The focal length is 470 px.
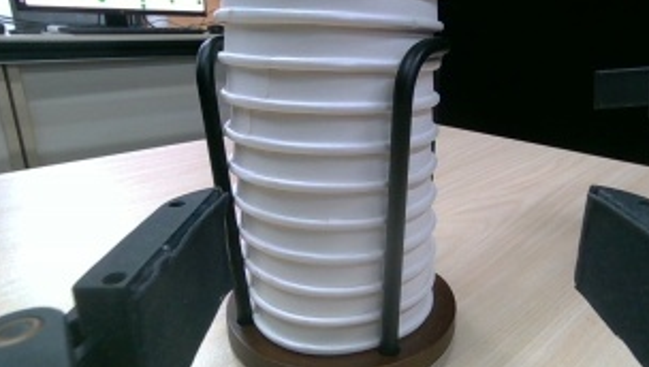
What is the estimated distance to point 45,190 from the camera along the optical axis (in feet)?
1.335

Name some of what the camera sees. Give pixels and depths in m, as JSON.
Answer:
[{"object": "desk", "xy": [62, 216], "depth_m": 0.354}]

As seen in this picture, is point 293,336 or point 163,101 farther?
point 163,101

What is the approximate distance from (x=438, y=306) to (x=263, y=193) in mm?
99

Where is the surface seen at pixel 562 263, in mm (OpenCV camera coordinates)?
(144, 48, 269)

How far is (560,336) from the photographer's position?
0.678 ft

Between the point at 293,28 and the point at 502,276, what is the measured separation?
0.188 meters

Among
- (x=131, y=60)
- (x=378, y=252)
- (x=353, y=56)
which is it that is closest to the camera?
(x=353, y=56)

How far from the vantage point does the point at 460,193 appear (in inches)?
15.15

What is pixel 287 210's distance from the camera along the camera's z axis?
170 millimetres

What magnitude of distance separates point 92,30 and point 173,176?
121.6 cm

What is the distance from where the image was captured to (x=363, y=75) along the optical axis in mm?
151

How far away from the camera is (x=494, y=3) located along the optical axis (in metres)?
0.792

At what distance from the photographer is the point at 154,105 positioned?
147.3 centimetres

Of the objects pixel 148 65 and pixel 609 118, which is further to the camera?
pixel 148 65

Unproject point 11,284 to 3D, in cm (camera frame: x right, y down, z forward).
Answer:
(-16.9, 5.5, 26.3)

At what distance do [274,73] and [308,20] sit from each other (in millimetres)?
21

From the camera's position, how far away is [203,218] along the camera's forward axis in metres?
0.080
